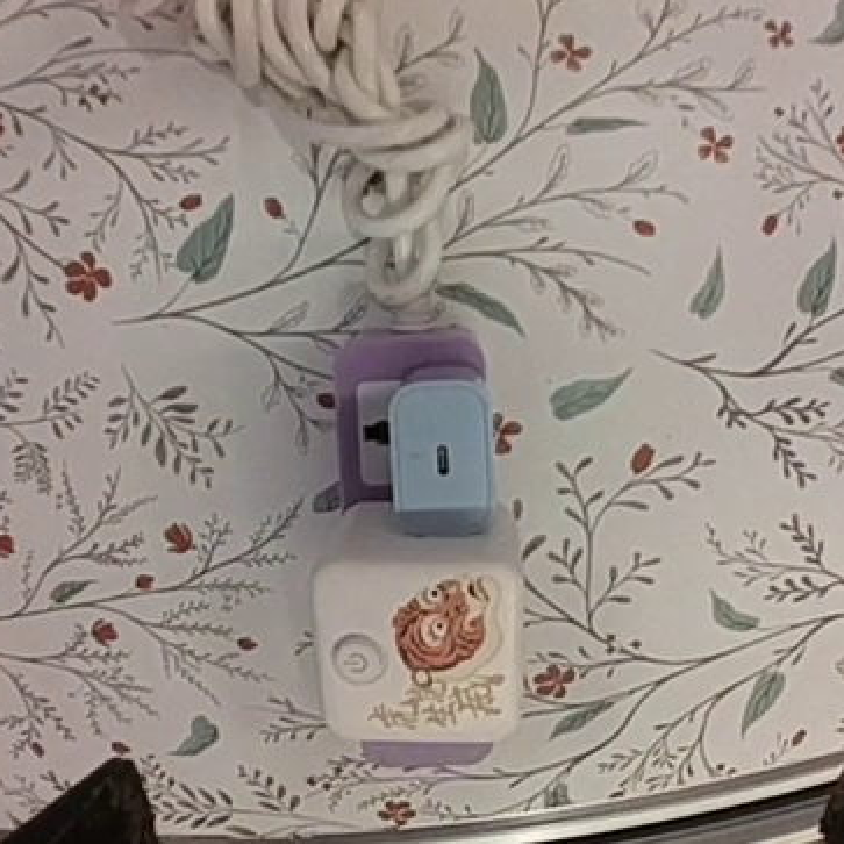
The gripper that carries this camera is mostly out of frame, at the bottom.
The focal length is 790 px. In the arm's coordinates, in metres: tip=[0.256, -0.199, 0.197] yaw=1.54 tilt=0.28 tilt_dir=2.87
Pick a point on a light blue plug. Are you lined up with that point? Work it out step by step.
Light blue plug: at (442, 491)
Spot straight below the gripper: (459, 542)
Gap right in the picture ≈ -0.004 m
Gap up in the picture ≈ 0.011 m
Picture right, in the arm's axes = (cos(yaw), sin(yaw)) = (cos(1.54), sin(1.54)) = (0.031, 1.000)
Picture up, in the arm's axes = (-sin(yaw), cos(yaw)) = (-1.000, 0.031)
Move = gap right * picture right + gap up * picture up = -0.004 * (0.031, 1.000) + 0.011 * (-1.000, 0.031) = (-0.011, -0.004) m
Target = tip + move = (0.256, -0.199) + (-0.011, -0.004) = (0.245, -0.203) m
Distance to move = sqrt((-0.011)^2 + (-0.004)^2) = 0.012 m
Lined up (within 0.02 m)? 0.012 < 0.02, so yes
